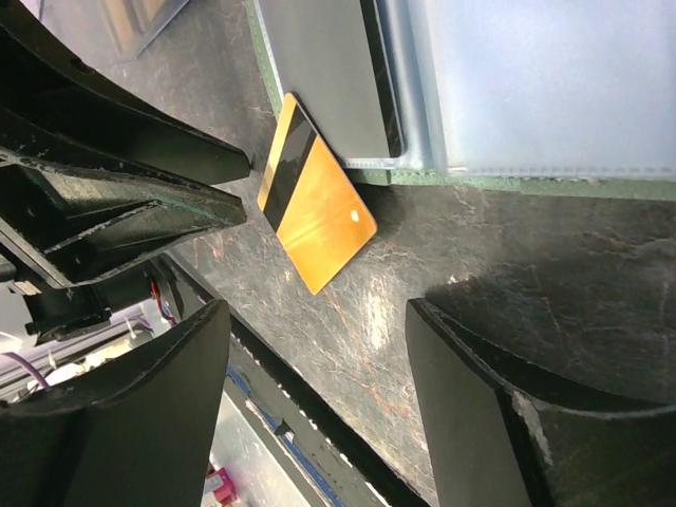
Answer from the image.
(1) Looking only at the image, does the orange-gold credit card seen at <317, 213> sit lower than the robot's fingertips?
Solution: No.
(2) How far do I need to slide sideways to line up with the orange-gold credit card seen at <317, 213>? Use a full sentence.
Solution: The left/right displacement of the orange-gold credit card seen at <317, 213> relative to the tool tip is 0.001 m left.
